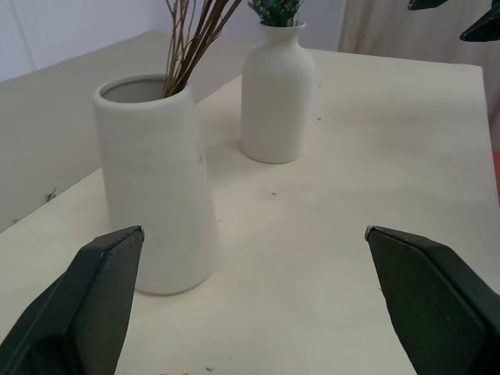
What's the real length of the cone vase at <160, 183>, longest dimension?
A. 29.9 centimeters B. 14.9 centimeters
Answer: B
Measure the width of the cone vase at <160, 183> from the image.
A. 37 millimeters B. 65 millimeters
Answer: B
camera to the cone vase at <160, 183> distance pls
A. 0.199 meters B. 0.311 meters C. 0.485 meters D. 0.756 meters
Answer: A
